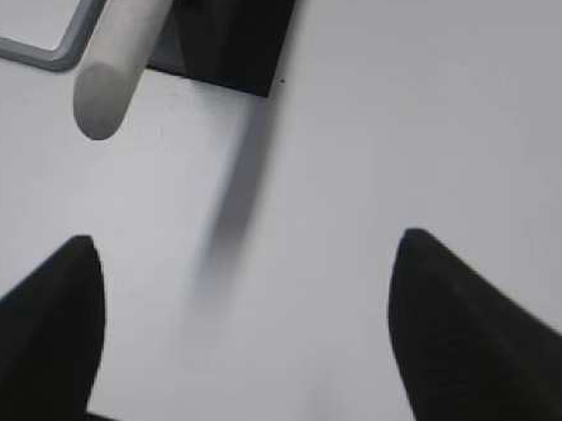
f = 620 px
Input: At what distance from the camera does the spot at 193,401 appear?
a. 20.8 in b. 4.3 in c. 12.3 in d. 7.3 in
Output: c.
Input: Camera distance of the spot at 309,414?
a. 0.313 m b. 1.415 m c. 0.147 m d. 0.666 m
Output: a.
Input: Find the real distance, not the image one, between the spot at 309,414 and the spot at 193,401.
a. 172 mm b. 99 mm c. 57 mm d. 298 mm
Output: c.
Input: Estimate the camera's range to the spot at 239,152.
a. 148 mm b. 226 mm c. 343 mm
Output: c.
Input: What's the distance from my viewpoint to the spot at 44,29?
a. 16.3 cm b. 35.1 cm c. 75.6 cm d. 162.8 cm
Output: b.
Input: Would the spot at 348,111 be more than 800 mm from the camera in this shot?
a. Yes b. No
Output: b.
